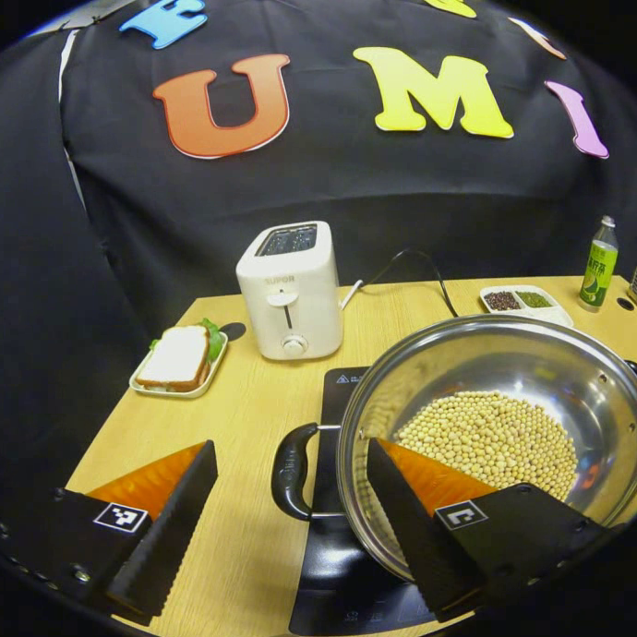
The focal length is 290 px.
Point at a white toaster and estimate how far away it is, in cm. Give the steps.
Pixel: (290, 290)
Endpoints: (243, 299), (338, 286)
Span in the image = √((338 − 243)² + (299 − 286)²) = 96 px
True span ≈ 11.6 cm
Depth = focal length × true span ÷ span in the image = 290 × 11.6 ÷ 96 = 35.0 cm
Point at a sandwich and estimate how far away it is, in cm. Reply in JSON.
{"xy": [179, 359], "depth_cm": 37.6}
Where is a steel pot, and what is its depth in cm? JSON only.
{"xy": [521, 372], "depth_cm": 21.1}
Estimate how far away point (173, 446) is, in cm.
29.4
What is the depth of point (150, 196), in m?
0.53
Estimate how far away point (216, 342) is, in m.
0.42
